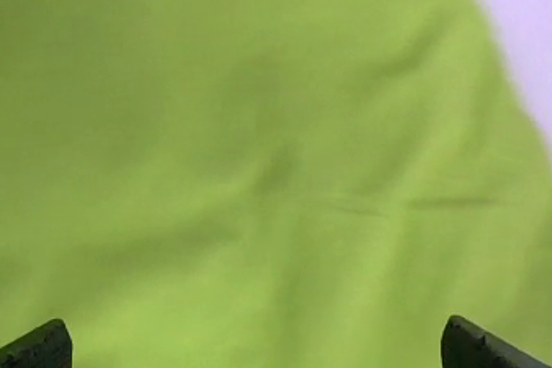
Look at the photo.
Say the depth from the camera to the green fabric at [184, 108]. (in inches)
Approximately 10.2 in

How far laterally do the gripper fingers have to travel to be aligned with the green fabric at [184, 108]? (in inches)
1.1 in left

